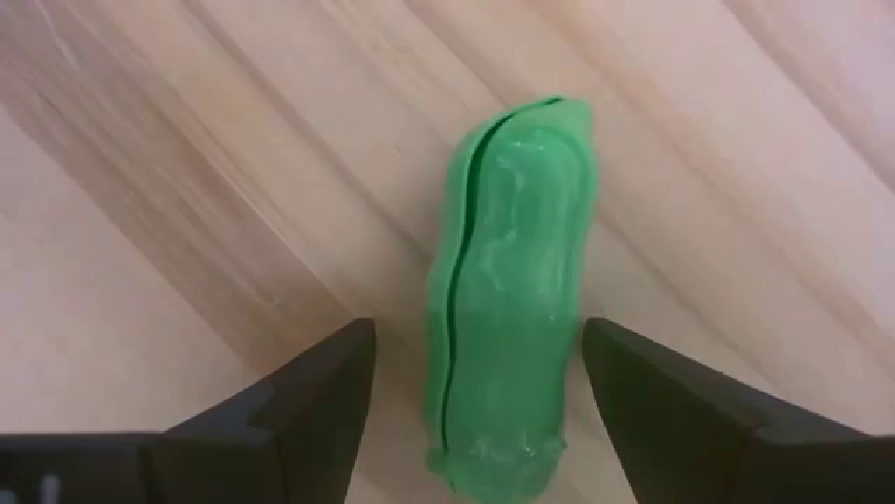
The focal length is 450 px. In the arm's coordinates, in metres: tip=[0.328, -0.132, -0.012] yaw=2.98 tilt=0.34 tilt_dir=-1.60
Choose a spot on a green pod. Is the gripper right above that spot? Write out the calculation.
Green pod: at (505, 275)
Going straight down, the gripper lands at: (487, 331)
Offset right in the image: about 0.002 m
Offset up in the image: about 0.015 m
Image right, in the arm's axes = (cos(yaw), sin(yaw)) = (cos(2.98), sin(2.98)) = (-0.987, 0.161)
Image up, in the arm's axes = (-sin(yaw), cos(yaw)) = (-0.161, -0.987)
Move = offset right * image right + offset up * image up = 0.002 * (-0.987, 0.161) + 0.015 * (-0.161, -0.987) = (-0.004, -0.014) m
New position = tip + move = (0.328, -0.132) + (-0.004, -0.014) = (0.324, -0.146) m
Length of the move = sqrt((-0.004)^2 + (-0.014)^2) = 0.015 m
Lined up (within 0.02 m)? 0.015 < 0.02, so yes
